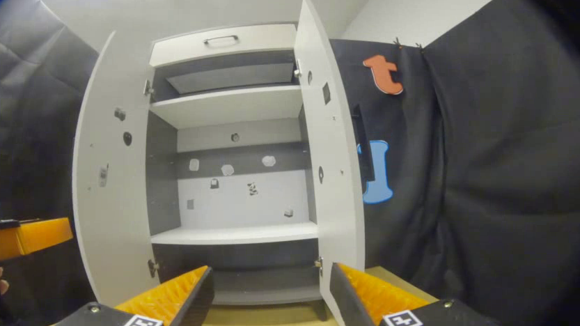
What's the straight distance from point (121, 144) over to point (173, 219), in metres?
The distance is about 0.401m.
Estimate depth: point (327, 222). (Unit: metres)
Around 0.446m.
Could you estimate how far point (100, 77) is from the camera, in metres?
Around 0.303m.
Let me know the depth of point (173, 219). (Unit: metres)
It's roughly 0.690m from the lens.
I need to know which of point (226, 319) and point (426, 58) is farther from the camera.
Point (426, 58) is further.
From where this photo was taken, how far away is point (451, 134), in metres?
About 0.877m from the camera.
